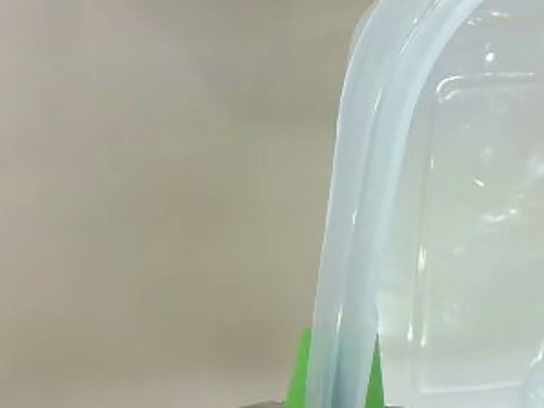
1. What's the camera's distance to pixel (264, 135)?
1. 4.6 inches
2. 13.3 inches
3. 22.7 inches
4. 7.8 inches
2.
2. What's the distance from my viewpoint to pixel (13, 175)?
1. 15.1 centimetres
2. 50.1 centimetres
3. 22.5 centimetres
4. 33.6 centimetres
4.
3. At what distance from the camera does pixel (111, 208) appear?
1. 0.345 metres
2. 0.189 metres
1.
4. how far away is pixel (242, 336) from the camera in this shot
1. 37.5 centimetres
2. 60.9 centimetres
1.
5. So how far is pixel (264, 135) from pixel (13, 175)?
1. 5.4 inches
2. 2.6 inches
1.
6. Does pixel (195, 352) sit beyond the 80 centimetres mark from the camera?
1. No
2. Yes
1.
